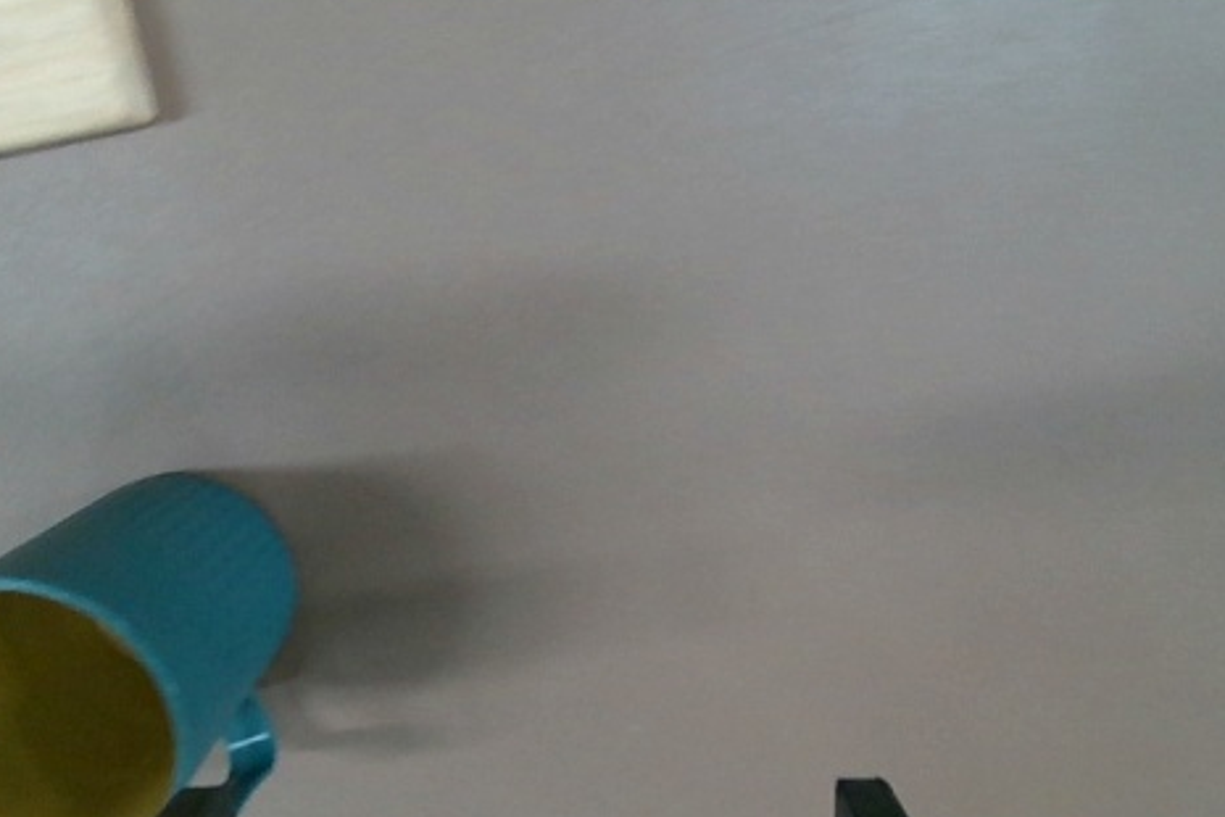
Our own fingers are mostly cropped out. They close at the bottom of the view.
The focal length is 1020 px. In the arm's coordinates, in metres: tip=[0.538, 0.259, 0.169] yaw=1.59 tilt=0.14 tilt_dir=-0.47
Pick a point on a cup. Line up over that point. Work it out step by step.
Cup: pixel (51, 694)
Where the gripper would land: (598, 495)
Error right in the picture ≈ -0.162 m
Error up in the picture ≈ -0.049 m
Picture right, in the arm's axes = (cos(yaw), sin(yaw)) = (cos(1.59), sin(1.59)) = (-0.019, 1.000)
Picture up, in the arm's axes = (-sin(yaw), cos(yaw)) = (-1.000, -0.019)
Move = error right × picture right + error up × picture up = -0.162 × (-0.019, 1.000) + (-0.049) × (-1.000, -0.019) = (0.052, -0.161) m
Goal = tip + move = (0.538, 0.259) + (0.052, -0.161) = (0.590, 0.098) m
Distance to move = √(0.052² + (-0.161)²) = 0.169 m
Lined up before the move (within 0.02 m)? 0.169 ≥ 0.02, so no
